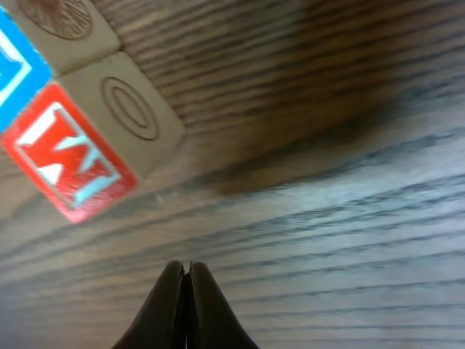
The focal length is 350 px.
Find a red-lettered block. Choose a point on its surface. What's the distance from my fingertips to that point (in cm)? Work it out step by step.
Where the fingertips would meet: at (183, 281), depth ≈ 9.5 cm
Red-lettered block: at (53, 144), depth ≈ 8.4 cm
Forward = object depth - fingertip depth = 8.4 - 9.5 = -1.1 cm
Right of the fingertips ≈ -3.1 cm
Down from the fingertips ≈ -3.7 cm
Total distance = √(forward² + right² + down²) = √((-1.1)² + (-3.1)² + (-3.7)²) = 5.0 cm
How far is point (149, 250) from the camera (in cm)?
13.6
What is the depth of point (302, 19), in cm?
8.1
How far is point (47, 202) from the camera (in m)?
0.146
